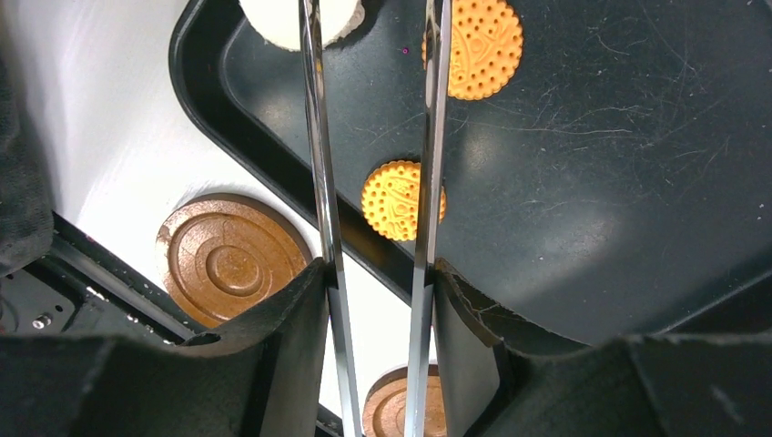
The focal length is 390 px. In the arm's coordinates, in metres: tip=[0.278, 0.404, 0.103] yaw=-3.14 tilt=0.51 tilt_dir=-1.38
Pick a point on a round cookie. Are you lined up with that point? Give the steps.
Round cookie: pixel (390, 191)
Spot straight below the gripper: (395, 195)
Gap right in the picture: about -0.003 m
Gap up in the picture: about 0.002 m
Picture right, in the arm's axes = (cos(yaw), sin(yaw)) = (cos(-3.14), sin(-3.14)) = (-1.000, -0.002)
Picture up, in the arm's axes = (-sin(yaw), cos(yaw)) = (0.002, -1.000)
Move = gap right * picture right + gap up * picture up = -0.003 * (-1.000, -0.002) + 0.002 * (0.002, -1.000) = (0.003, -0.002) m
Target = tip + move = (0.278, 0.404) + (0.003, -0.002) = (0.281, 0.402) m
Distance to move = sqrt(0.003^2 + (-0.002)^2) = 0.004 m
Lined up (within 0.02 m)? 0.004 < 0.02, so yes
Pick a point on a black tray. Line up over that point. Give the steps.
Black tray: pixel (606, 227)
Spot straight below the gripper: (395, 195)
Gap right in the picture: about 0.123 m
Gap up in the picture: about -0.018 m
Picture right, in the arm's axes = (cos(yaw), sin(yaw)) = (cos(-3.14), sin(-3.14)) = (-1.000, -0.002)
Picture up, in the arm's axes = (-sin(yaw), cos(yaw)) = (0.002, -1.000)
Move = gap right * picture right + gap up * picture up = 0.123 * (-1.000, -0.002) + (-0.018) * (0.002, -1.000) = (-0.123, 0.018) m
Target = tip + move = (0.278, 0.404) + (-0.123, 0.018) = (0.155, 0.422) m
Distance to move = sqrt((-0.123)^2 + 0.018^2) = 0.124 m
Lined up already (within 0.02 m)? 0.124 >= 0.02, so no
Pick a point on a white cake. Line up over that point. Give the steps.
White cake: pixel (347, 20)
Spot straight below the gripper: (395, 195)
Gap right in the picture: about -0.021 m
Gap up in the picture: about 0.088 m
Picture right, in the arm's axes = (cos(yaw), sin(yaw)) = (cos(-3.14), sin(-3.14)) = (-1.000, -0.002)
Picture up, in the arm's axes = (-sin(yaw), cos(yaw)) = (0.002, -1.000)
Move = gap right * picture right + gap up * picture up = -0.021 * (-1.000, -0.002) + 0.088 * (0.002, -1.000) = (0.021, -0.088) m
Target = tip + move = (0.278, 0.404) + (0.021, -0.088) = (0.299, 0.316) m
Distance to move = sqrt(0.021^2 + (-0.088)^2) = 0.090 m
Lined up already (within 0.02 m)? 0.090 >= 0.02, so no
